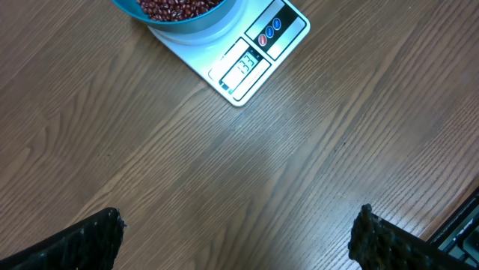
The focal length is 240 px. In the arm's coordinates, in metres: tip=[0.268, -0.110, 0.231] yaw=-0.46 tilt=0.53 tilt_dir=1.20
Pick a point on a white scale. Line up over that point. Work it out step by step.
White scale: at (235, 52)
Going straight down, the gripper lands at: (248, 172)
Error right in the image ≈ -0.018 m
Error up in the image ≈ 0.157 m
Image right, in the arm's axes = (cos(yaw), sin(yaw)) = (cos(-0.46), sin(-0.46)) = (0.896, -0.444)
Image up, in the arm's axes = (-sin(yaw), cos(yaw)) = (0.444, 0.896)
Move = error right * image right + error up * image up = -0.018 * (0.896, -0.444) + 0.157 * (0.444, 0.896) = (0.054, 0.149) m
Target = tip + move = (0.268, -0.110) + (0.054, 0.149) = (0.322, 0.039) m
Length of the move = sqrt(0.054^2 + 0.149^2) = 0.158 m
Lined up before the move (within 0.02 m)? 0.158 >= 0.02, so no
